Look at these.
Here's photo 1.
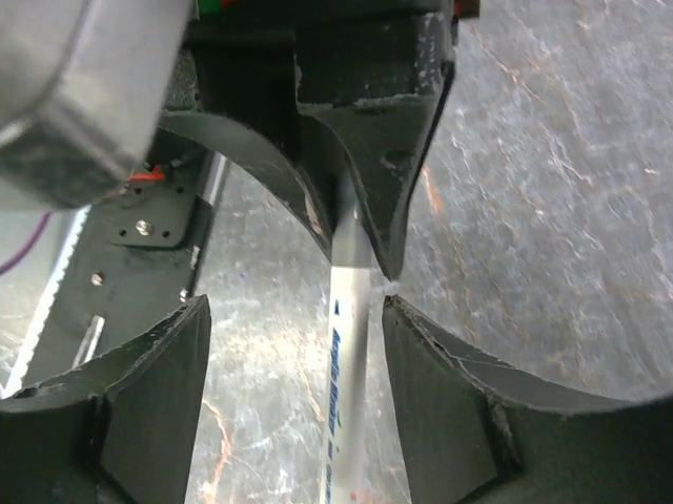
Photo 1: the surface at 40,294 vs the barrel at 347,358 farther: surface at 40,294
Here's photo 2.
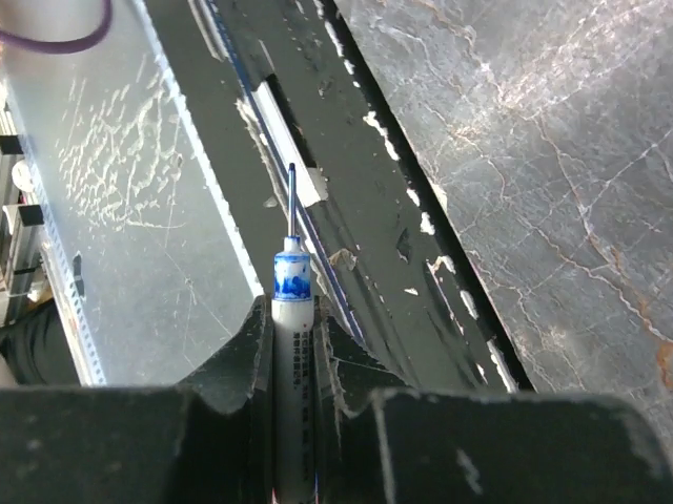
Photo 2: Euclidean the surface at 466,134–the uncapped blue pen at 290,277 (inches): 3
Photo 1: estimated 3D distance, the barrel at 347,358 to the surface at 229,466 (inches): 7
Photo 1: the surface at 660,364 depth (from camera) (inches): 10
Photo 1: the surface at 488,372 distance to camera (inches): 3
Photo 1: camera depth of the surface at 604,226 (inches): 11
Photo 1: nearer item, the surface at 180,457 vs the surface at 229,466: surface at 180,457
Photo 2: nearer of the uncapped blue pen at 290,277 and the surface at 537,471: surface at 537,471
